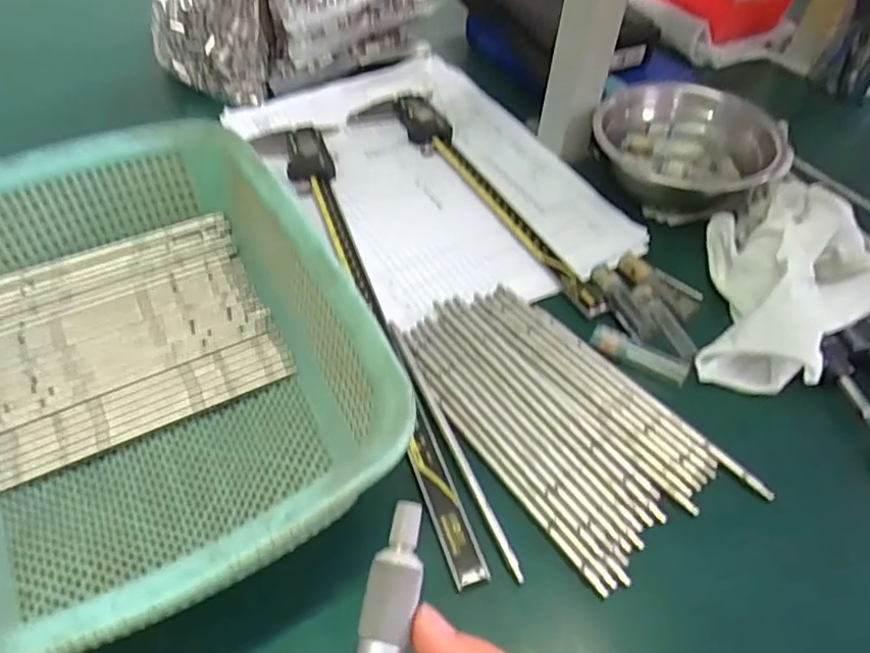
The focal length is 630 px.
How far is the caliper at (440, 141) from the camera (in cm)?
46.9
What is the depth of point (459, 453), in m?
0.333
